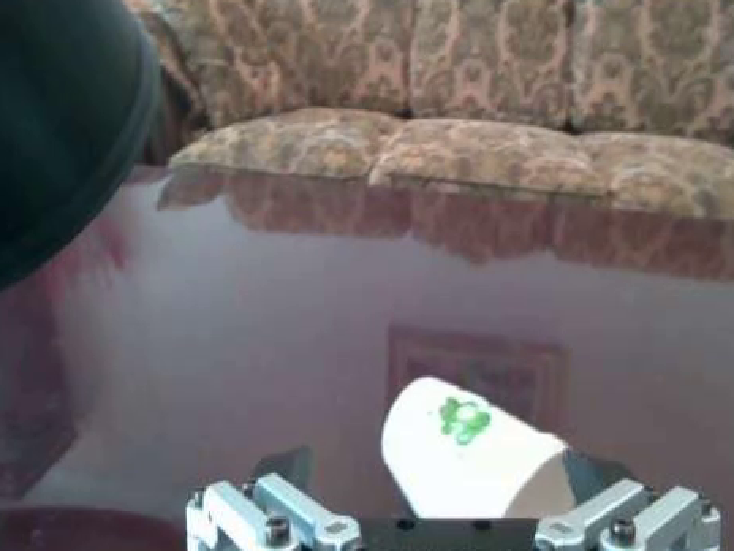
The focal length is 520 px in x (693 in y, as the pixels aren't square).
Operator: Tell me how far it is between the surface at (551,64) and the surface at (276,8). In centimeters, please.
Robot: 93.3 cm
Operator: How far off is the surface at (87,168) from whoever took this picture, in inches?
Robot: 13.8 in
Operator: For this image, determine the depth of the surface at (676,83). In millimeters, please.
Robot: 1540 mm
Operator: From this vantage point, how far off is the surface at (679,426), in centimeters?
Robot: 39.8 cm
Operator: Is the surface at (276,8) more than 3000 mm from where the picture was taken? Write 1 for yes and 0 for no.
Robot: 0
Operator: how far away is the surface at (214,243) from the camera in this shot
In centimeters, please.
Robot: 70.4 cm
